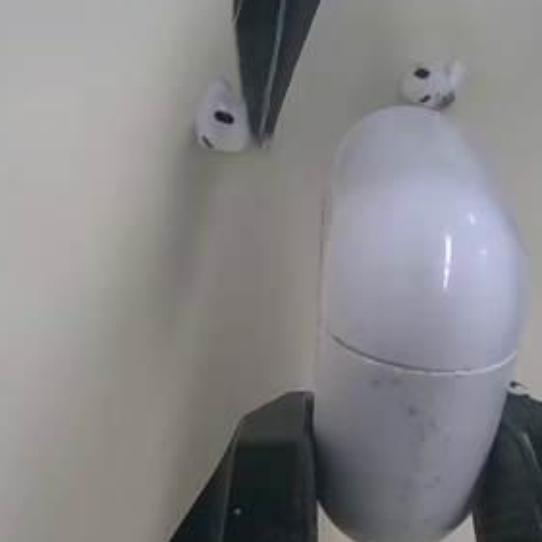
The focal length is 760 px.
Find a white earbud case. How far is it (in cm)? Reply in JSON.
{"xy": [417, 350], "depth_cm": 6.9}
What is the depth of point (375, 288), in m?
0.069
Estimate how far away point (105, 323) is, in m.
0.194
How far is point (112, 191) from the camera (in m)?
0.217
